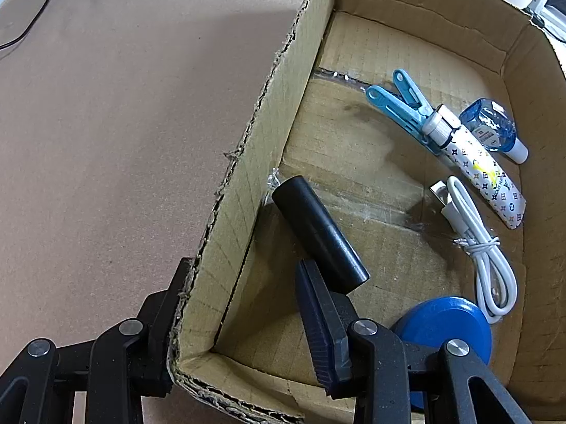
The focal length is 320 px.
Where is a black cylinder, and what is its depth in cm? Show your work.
Position in the image: (304, 212)
Endpoints: (285, 180), (354, 289)
Apparent size = sqrt((354 - 285)^2 + (289 - 180)^2) = 129 px
Actual size: about 5.2 cm
Depth = focal length * actual size / apparent size = 320 * 5.2 / 129 = 12.9 cm
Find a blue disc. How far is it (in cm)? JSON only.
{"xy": [439, 319], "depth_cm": 10.2}
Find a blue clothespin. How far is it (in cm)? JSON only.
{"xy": [410, 111], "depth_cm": 15.2}
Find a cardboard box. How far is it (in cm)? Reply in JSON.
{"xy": [376, 11], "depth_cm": 20.3}
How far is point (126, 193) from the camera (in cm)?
15.1
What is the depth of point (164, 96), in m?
0.18
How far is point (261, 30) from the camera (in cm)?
20.6
